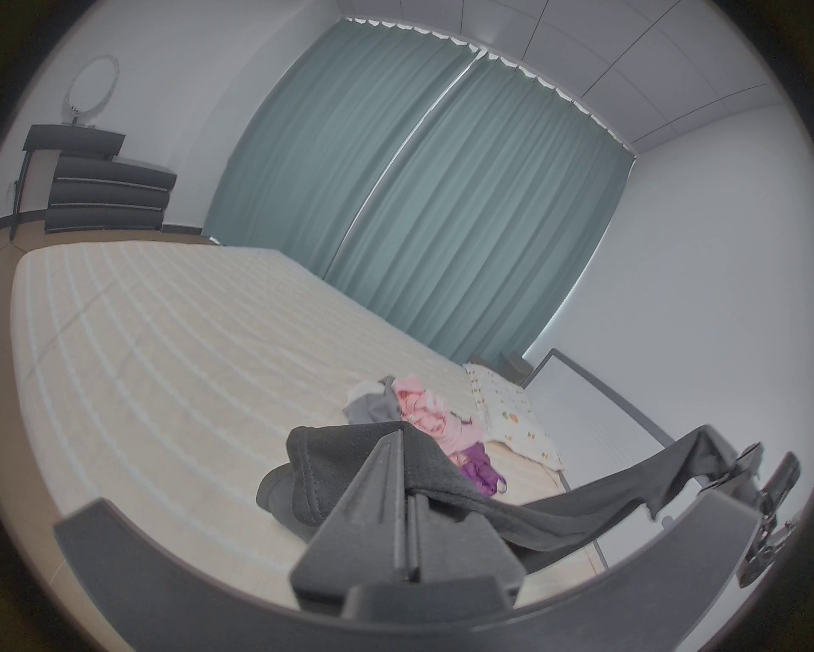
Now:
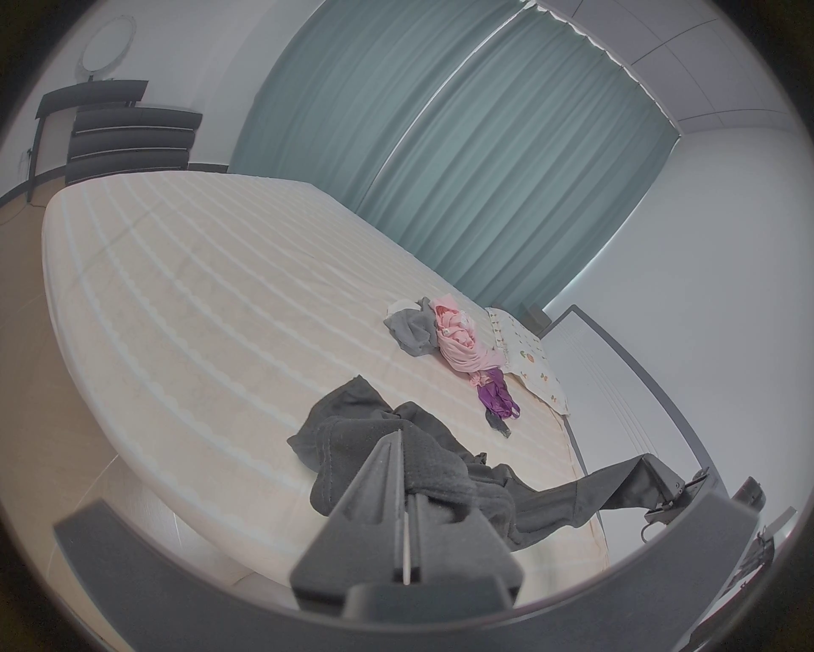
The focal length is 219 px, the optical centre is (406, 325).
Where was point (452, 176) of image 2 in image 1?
[418, 235]
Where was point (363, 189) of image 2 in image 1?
[330, 254]
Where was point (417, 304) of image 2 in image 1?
[381, 385]
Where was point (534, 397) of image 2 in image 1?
[523, 459]
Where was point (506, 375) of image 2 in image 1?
[489, 443]
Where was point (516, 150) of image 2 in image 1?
[477, 202]
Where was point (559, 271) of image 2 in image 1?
[534, 315]
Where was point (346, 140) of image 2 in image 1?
[313, 204]
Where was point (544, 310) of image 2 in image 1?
[524, 357]
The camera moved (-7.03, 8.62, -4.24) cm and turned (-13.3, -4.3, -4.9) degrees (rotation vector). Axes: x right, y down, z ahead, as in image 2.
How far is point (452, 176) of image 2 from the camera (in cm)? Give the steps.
In image 1: (418, 235)
Lens distortion: too large to triangulate
Estimated depth ≈ 136.3 cm
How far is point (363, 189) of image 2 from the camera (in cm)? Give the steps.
In image 1: (330, 254)
Lens distortion: too large to triangulate
Estimated depth ≈ 152.0 cm
